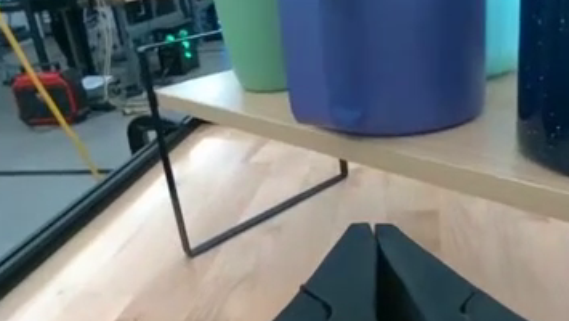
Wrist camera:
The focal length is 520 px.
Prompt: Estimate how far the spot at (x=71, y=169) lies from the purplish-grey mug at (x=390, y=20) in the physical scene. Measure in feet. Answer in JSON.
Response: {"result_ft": 11.0}

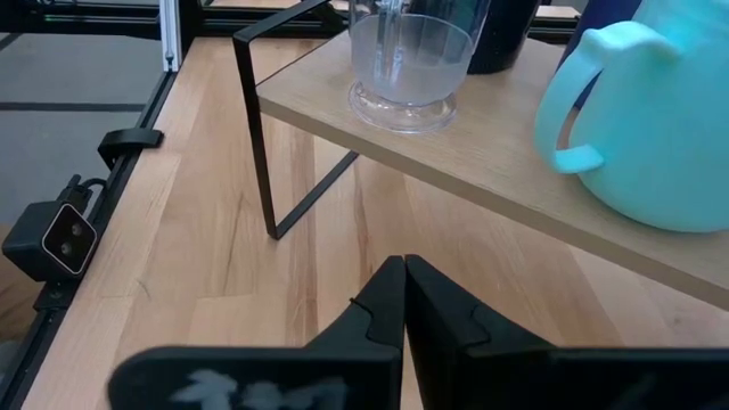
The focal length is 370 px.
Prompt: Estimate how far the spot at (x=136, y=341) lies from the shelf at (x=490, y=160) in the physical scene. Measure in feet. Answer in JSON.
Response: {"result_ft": 0.9}

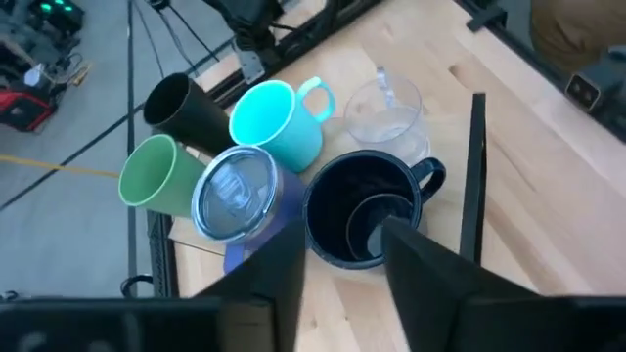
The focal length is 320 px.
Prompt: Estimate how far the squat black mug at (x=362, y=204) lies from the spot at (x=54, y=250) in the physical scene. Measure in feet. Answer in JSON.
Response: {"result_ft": 9.8}

